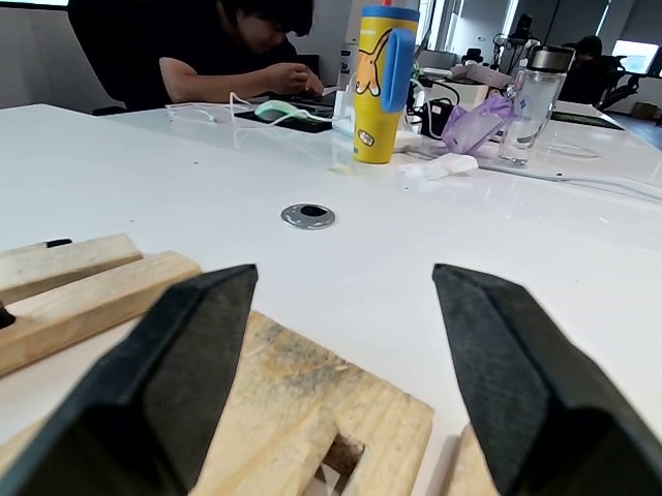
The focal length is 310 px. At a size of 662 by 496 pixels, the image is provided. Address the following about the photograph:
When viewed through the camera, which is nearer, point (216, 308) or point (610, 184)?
point (216, 308)

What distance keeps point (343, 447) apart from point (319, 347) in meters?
0.05

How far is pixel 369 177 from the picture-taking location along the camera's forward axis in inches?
18.55

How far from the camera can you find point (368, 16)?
1.422ft

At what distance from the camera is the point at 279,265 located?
26.3 centimetres

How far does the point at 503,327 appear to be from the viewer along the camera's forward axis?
0.06 m

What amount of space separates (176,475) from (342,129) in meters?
0.71

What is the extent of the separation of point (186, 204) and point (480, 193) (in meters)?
0.38

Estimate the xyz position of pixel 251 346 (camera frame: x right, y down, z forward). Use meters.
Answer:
(-0.042, 0.043, 0.161)

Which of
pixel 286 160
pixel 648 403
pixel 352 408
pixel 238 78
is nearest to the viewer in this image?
pixel 352 408

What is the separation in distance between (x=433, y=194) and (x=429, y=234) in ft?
0.40

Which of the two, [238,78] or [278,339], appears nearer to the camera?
[278,339]

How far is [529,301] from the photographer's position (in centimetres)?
6.8

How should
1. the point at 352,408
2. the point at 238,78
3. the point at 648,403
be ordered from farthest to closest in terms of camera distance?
the point at 238,78 → the point at 648,403 → the point at 352,408

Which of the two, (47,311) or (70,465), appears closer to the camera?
(70,465)

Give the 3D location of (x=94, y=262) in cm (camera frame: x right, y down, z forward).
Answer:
(-16.5, -0.1, 21.7)

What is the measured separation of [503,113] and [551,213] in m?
0.23

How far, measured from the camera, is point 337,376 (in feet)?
0.49

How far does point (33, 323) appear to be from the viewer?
16.8 centimetres

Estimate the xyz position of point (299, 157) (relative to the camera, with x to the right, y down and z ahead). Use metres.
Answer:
(-0.058, -0.176, 0.519)

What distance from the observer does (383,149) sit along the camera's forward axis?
0.52 metres

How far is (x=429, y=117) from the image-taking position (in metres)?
0.72

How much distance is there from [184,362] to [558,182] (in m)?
0.61
